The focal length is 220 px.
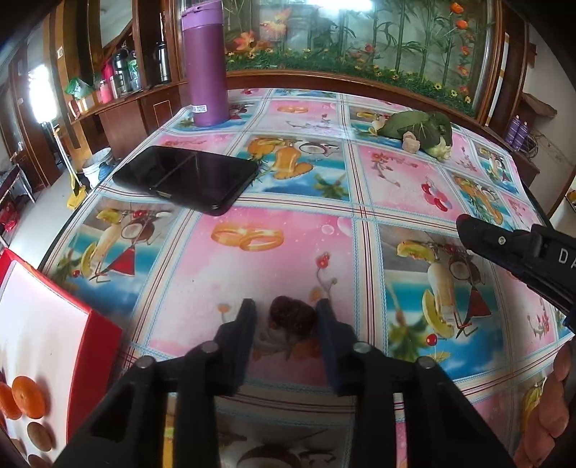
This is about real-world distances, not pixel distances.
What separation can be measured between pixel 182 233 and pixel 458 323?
22.3cm

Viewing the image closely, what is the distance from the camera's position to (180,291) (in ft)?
0.44

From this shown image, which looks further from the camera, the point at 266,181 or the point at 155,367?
the point at 266,181

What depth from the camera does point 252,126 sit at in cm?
29.2

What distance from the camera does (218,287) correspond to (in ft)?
0.45

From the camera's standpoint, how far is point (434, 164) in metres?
0.26

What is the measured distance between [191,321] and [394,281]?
0.14 meters

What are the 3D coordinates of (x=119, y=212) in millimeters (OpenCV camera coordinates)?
(-171, -37, 180)

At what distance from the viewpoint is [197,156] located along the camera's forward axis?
213 millimetres

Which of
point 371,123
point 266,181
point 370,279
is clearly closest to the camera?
point 370,279

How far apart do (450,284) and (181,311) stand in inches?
7.71

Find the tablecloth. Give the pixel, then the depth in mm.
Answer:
(288, 252), 153 mm

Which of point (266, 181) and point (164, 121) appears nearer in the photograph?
point (266, 181)

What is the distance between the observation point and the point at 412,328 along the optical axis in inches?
4.68

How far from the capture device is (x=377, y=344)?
11.4 centimetres

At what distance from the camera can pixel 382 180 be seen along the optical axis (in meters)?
0.21

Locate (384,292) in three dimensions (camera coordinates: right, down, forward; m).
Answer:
(0.066, 0.029, 0.135)

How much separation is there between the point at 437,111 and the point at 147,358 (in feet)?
4.46
